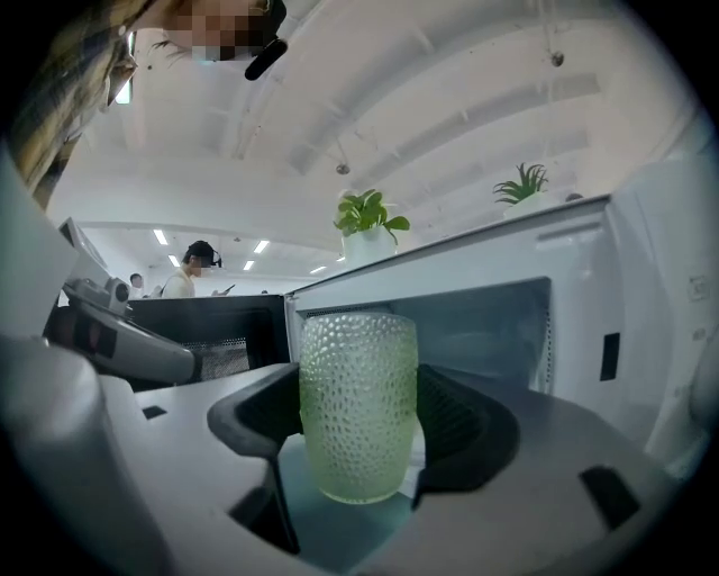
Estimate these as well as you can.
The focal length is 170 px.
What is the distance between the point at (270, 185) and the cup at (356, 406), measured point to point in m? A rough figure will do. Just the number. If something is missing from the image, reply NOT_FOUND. 3.4
